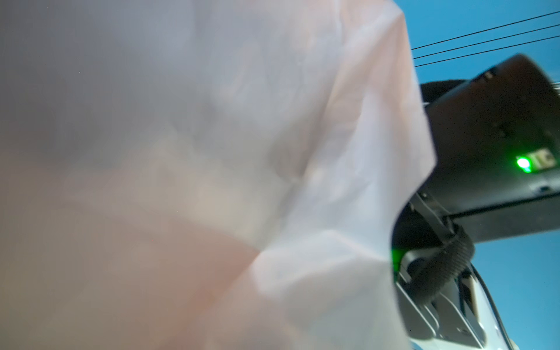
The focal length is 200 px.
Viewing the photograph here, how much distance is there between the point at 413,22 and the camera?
481 millimetres

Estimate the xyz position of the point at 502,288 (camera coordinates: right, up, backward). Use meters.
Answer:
(0.567, -0.268, -0.484)

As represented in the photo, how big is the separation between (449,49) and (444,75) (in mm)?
99

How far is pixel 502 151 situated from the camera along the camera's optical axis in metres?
0.076

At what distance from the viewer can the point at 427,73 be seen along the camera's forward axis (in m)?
0.608

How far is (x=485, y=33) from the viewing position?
1.537ft

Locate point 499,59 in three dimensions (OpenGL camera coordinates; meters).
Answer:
(0.591, 0.278, -0.513)

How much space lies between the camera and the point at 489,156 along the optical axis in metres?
0.079

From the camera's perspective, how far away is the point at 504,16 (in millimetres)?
429

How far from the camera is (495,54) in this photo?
504 millimetres

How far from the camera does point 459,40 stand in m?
0.498

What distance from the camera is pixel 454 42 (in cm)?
50.3

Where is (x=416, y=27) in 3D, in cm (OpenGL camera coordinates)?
(36.1, 34.2, -49.3)
